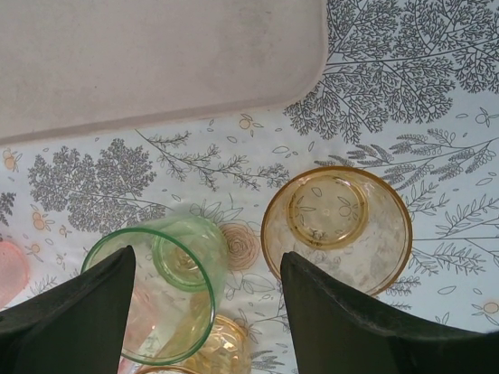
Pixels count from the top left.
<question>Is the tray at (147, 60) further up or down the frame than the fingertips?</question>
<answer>Up.</answer>
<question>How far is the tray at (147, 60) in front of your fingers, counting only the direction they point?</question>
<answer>0.172 m.</answer>
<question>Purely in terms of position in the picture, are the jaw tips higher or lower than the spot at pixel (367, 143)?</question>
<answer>Lower.</answer>
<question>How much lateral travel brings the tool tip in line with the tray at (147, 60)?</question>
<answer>0.046 m to the left.</answer>
